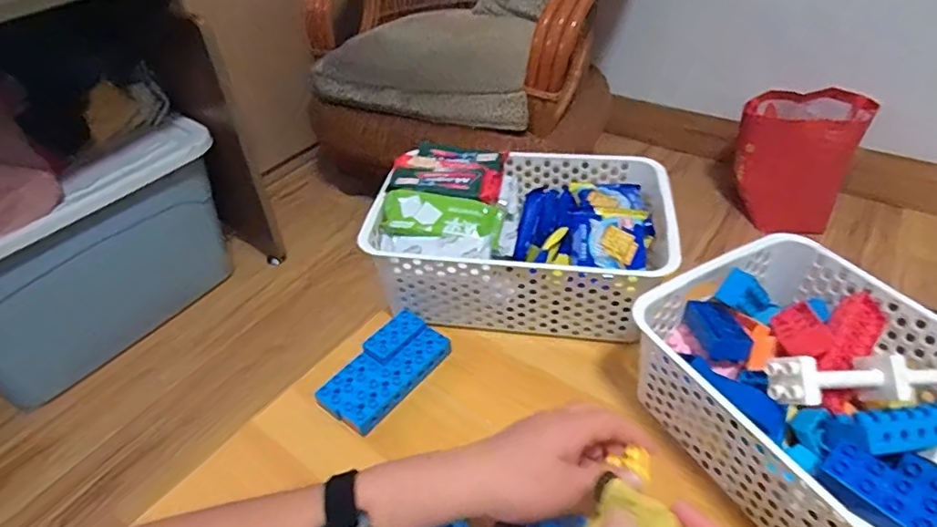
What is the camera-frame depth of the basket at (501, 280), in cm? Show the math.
Opposite edges: (356, 241), (680, 249)
Physical size across the view ≈ 35.8 cm
Size in the image = √((680 − 356)² + (249 − 241)²) = 324 px
Focal length ≈ 550 px
Distance from the camera = focal length × physical size / size in the image = 550 × 35.8 / 324 = 60.8 cm
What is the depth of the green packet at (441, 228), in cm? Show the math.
Opposite edges: (381, 218), (501, 234)
Physical size across the view ≈ 12.4 cm
Size in the image = √((501 − 381)² + (234 − 218)²) = 121 px
Distance from the camera = focal length × physical size / size in the image = 550 × 12.4 / 121 = 56.4 cm
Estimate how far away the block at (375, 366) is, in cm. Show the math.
Opposite edges: (336, 419), (429, 326)
Physical size across the view ≈ 12.8 cm
Size in the image = √((429 − 336)² + (419 − 326)²) = 132 px
Distance from the camera = focal length × physical size / size in the image = 550 × 12.8 / 132 = 53.3 cm
